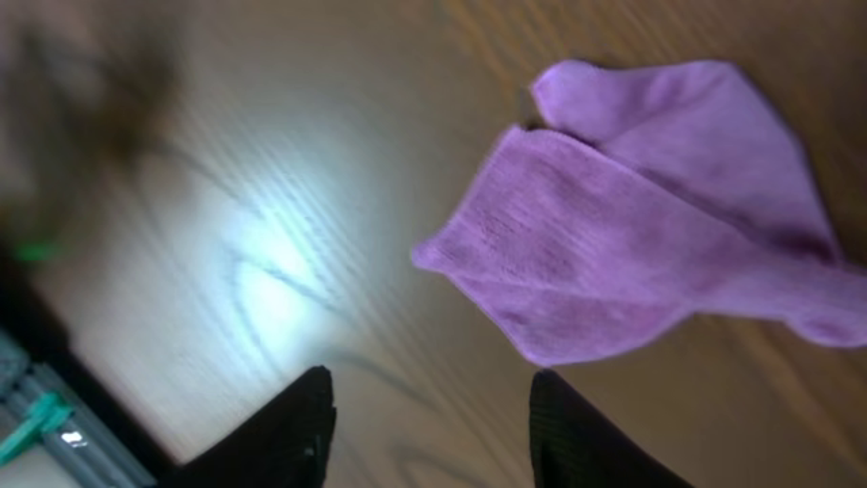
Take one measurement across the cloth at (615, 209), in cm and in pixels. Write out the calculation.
Real size ≈ 22.3 cm
Edges: (450, 220), (815, 197)
Size in the image = √((815 - 450)² + (220 - 197)²) = 366 px
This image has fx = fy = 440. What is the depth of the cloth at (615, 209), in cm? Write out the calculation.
Distance from the camera = focal length × real size / size in the image = 440 × 22.3 / 366 = 26.8 cm
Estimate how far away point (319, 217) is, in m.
0.308
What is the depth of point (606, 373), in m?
0.299
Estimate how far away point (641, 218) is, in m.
0.281
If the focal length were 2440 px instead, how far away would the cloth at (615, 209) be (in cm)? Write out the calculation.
Distance from the camera = focal length × real size / size in the image = 2440 × 22.3 / 366 = 148.7 cm
